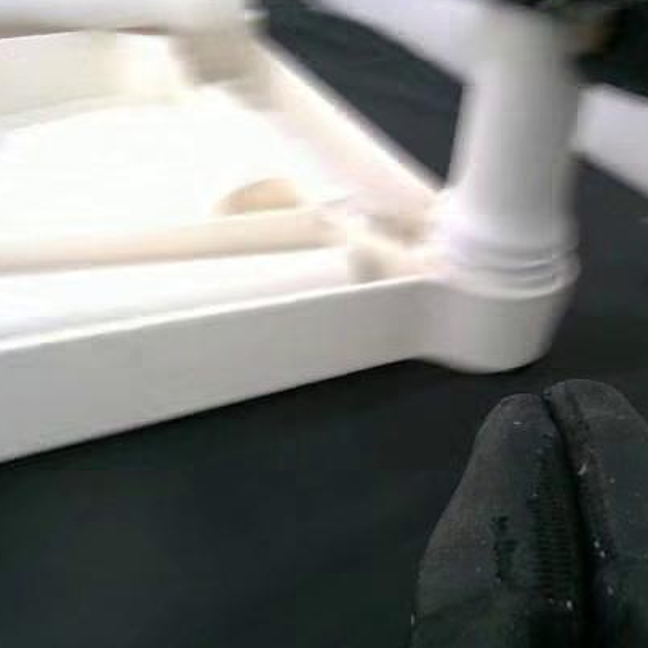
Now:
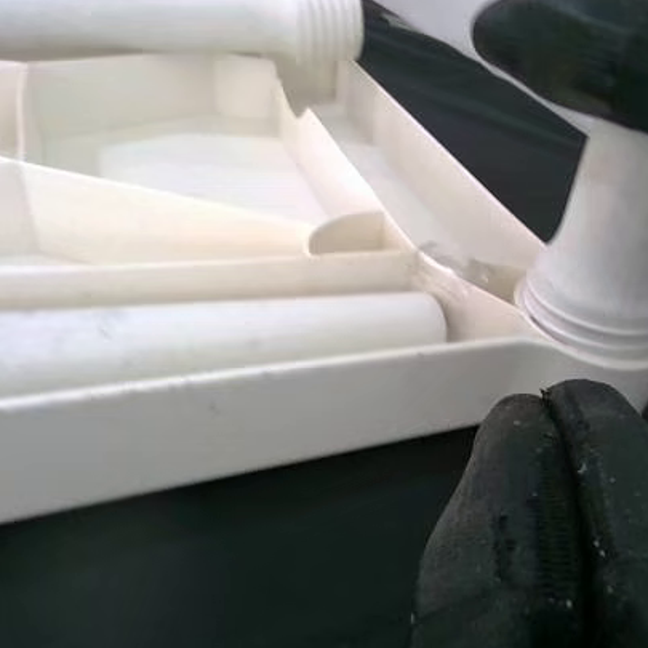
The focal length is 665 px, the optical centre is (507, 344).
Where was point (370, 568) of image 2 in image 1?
[285, 498]
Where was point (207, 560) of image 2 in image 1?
[132, 499]
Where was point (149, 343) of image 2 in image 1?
[63, 306]
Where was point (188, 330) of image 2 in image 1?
[100, 293]
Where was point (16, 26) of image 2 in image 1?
out of view
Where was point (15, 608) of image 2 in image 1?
out of view
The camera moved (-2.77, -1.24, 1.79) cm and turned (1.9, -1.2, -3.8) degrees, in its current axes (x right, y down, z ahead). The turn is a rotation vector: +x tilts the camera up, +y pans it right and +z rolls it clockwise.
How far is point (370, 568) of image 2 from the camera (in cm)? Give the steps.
Same point in image 1: (285, 498)
Lens distortion: small
Corrected for the turn = (285, 498) rotated by (-1.9, 1.2, 3.8) degrees = (288, 506)
Shift in x = 288 − 370 = -82 px
Pixels from centre = 288 − 507 = -219 px
Depth = (focal length × move right − pixels from centre × move ahead) ÷ shift = (665 × (-2.77) − (-219) × 1.79) ÷ (-82) = (-1842.05 − (-392.01)) ÷ (-82) = -1450.04 ÷ (-82) = 17.7 cm
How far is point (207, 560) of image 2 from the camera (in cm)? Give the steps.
Same point in image 1: (132, 499)
Lens distortion: small
Corrected for the turn = (132, 499) rotated by (-1.9, 1.2, 3.8) degrees = (137, 496)
Shift in x = 137 − 207 = -70 px
Pixels from centre = 137 − 507 = -370 px
Depth = (focal length × move right − pixels from centre × move ahead) ÷ shift = (665 × (-2.77) − (-370) × 1.79) ÷ (-70) = (-1842.05 − (-662.3)) ÷ (-70) = -1179.75 ÷ (-70) = 16.9 cm
